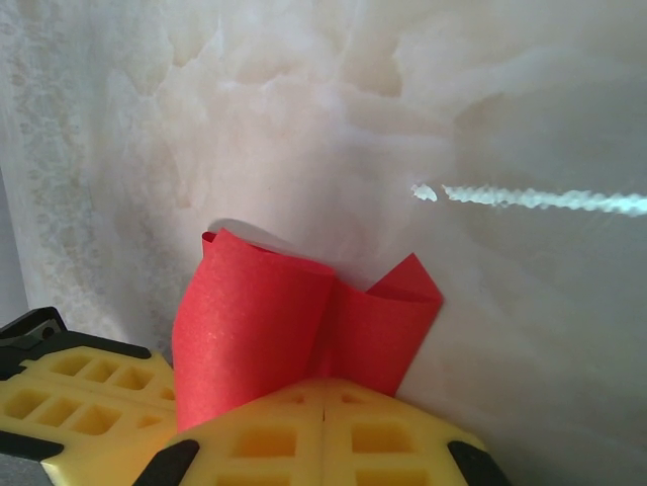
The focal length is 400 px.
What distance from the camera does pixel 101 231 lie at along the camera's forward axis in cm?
21.0

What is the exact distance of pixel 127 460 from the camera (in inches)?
4.12

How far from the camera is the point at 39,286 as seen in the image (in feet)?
1.31

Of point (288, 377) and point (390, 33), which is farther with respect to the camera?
point (288, 377)

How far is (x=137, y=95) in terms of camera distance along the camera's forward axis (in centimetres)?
14.8

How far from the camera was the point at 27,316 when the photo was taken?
0.16 m

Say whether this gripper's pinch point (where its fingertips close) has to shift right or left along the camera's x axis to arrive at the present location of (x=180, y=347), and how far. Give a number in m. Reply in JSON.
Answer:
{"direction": "left", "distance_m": 0.038}

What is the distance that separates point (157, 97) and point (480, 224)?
0.12m

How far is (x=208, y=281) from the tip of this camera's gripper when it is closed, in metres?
0.04

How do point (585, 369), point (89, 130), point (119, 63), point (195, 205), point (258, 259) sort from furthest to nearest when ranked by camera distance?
1. point (89, 130)
2. point (119, 63)
3. point (195, 205)
4. point (258, 259)
5. point (585, 369)

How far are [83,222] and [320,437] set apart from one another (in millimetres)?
226

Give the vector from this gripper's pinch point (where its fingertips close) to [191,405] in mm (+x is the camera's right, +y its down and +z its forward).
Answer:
(-34, 5, 6)

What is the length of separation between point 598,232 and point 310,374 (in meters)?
0.07

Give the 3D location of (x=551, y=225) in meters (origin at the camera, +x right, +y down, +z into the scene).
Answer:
(0.032, -0.003, 0.056)

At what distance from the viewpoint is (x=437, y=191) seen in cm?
6.8

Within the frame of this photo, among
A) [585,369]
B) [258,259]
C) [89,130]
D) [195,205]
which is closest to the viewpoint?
[585,369]

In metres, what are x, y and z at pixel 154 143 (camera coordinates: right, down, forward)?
(-0.062, -0.038, 0.145)

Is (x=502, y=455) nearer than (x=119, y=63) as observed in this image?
Yes

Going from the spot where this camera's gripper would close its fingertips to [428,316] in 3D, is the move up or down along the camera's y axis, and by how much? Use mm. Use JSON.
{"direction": "up", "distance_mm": 23}

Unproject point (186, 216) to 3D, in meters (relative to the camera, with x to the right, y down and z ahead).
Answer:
(-0.047, -0.011, 0.135)

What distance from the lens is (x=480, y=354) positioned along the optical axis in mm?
67

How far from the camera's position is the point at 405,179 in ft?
0.23

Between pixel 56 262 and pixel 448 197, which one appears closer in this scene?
pixel 448 197

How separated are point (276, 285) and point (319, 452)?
0.121ft

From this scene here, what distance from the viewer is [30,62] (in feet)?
0.85
